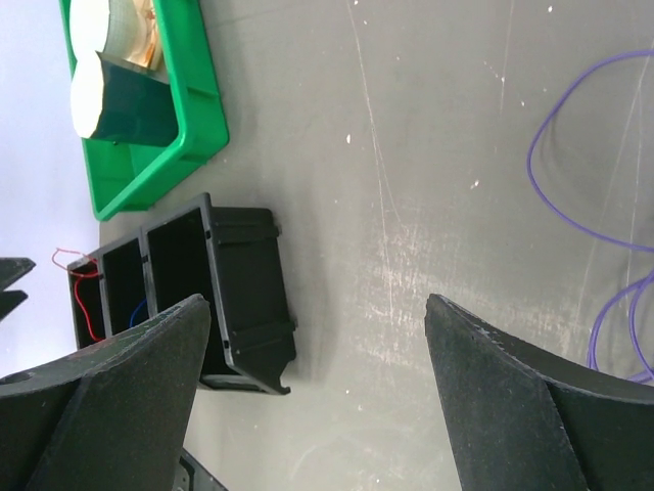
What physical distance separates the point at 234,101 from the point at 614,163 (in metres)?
0.346

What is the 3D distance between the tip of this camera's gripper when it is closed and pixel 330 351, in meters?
0.213

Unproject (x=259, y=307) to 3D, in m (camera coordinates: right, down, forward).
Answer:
(-0.060, 0.051, 0.352)

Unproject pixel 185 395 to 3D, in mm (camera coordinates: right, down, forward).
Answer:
(-43, 45, 122)

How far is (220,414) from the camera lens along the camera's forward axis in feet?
1.533

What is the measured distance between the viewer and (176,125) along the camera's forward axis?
0.431m

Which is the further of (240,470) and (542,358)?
(240,470)

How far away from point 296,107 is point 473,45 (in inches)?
6.38

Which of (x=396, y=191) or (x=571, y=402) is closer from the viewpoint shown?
(x=571, y=402)

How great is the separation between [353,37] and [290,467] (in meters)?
0.396

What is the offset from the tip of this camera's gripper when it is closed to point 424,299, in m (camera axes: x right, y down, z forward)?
(0.074, 0.016, 0.141)

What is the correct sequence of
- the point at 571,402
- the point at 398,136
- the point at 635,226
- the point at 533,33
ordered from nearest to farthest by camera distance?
1. the point at 571,402
2. the point at 635,226
3. the point at 533,33
4. the point at 398,136

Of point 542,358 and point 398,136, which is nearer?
point 542,358

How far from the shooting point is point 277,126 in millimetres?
381

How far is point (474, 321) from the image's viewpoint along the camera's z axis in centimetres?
11.5

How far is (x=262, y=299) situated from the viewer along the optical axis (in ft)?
1.175

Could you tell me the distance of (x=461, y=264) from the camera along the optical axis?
27.0 centimetres

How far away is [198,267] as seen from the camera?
1.445 feet

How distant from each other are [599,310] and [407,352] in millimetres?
129

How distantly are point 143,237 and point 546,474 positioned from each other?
402 millimetres

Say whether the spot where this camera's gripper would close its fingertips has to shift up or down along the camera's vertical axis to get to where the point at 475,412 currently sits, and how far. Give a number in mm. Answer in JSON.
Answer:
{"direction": "down", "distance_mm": 22}

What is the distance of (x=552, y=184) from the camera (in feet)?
0.763

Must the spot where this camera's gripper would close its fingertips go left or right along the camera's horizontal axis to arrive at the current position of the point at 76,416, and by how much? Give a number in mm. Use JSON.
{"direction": "left", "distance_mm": 40}

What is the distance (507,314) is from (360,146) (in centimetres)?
16.6

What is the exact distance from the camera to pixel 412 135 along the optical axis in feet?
0.951

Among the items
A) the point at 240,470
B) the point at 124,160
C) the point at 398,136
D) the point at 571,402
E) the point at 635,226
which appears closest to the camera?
the point at 571,402

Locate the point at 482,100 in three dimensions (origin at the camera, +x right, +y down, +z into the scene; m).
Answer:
(0.101, -0.095, 0.256)
